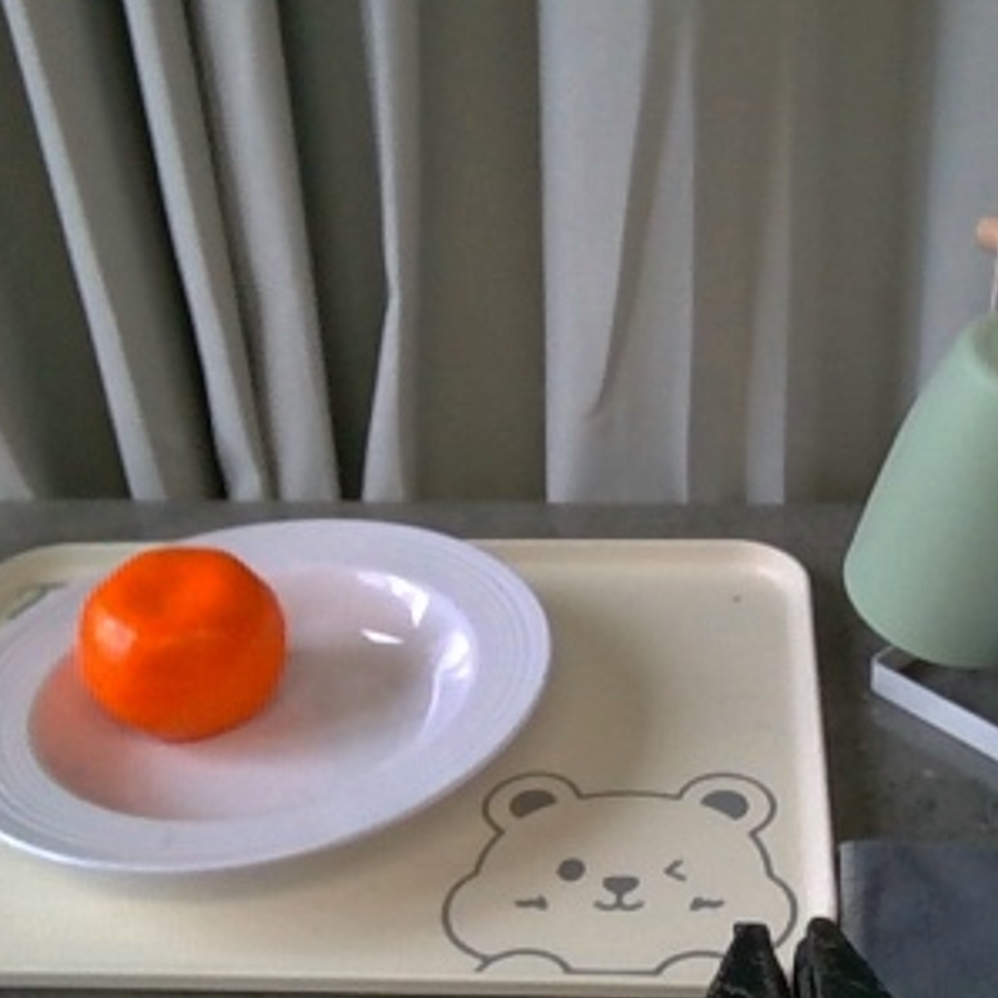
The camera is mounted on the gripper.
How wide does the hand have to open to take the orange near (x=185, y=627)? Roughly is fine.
Approximately 7 cm

